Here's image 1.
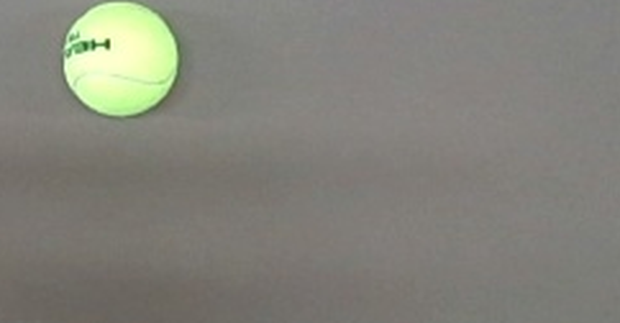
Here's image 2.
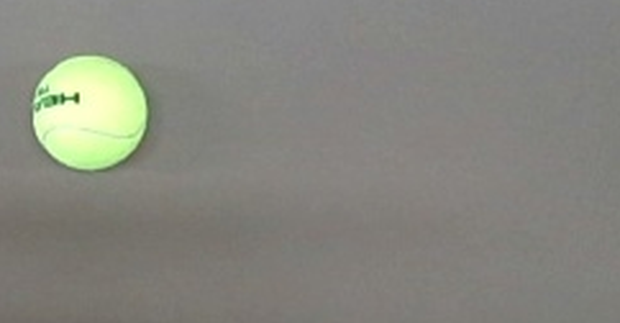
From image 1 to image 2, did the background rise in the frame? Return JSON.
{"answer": "no"}
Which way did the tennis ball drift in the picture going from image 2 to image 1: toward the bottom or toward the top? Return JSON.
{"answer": "toward the top"}
